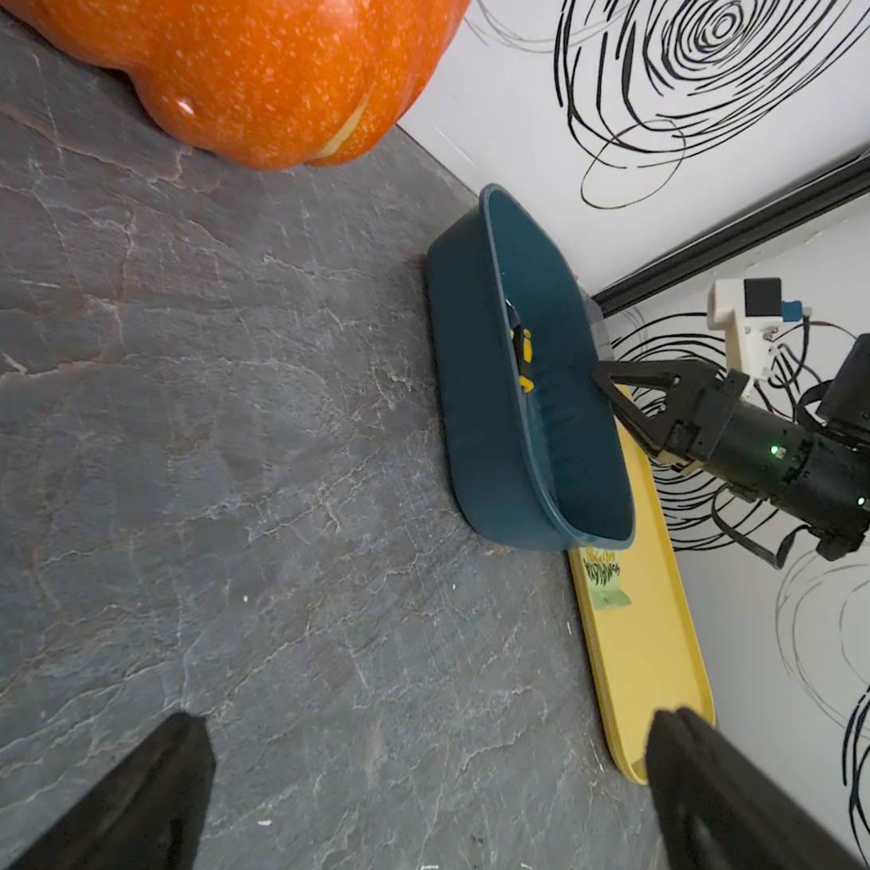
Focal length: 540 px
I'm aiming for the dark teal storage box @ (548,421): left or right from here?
Hmm, right.

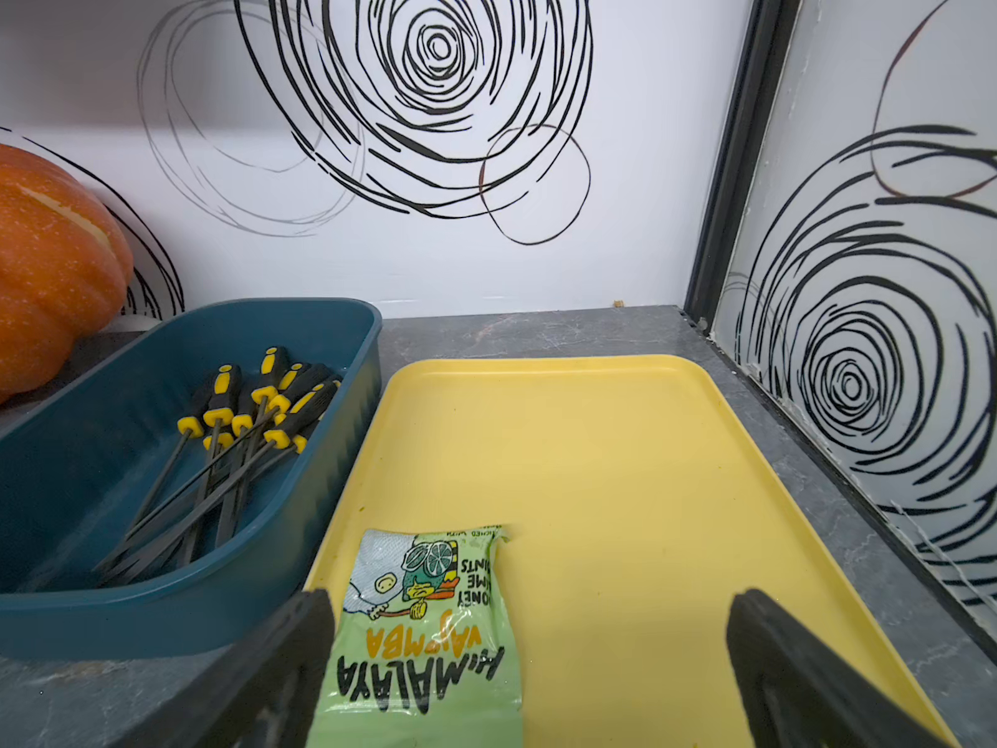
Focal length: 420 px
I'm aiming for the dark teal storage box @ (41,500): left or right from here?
Hmm, left.

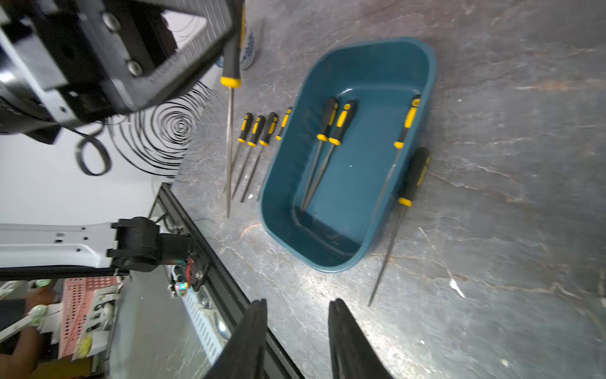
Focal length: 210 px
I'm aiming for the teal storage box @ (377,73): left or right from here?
Hmm, right.

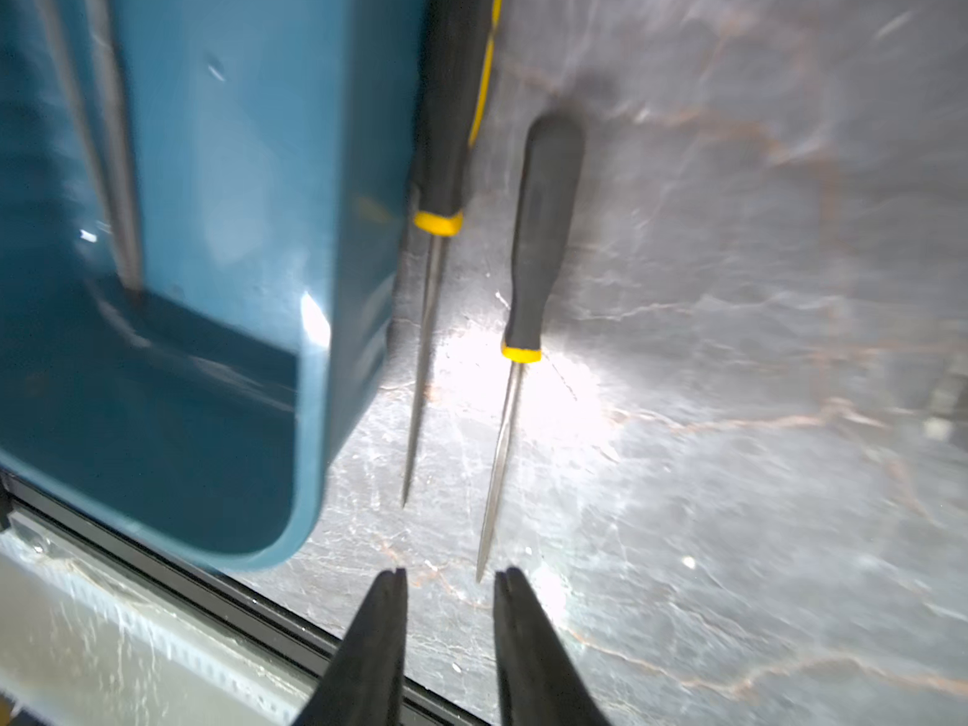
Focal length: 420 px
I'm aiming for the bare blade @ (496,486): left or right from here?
Hmm, right.

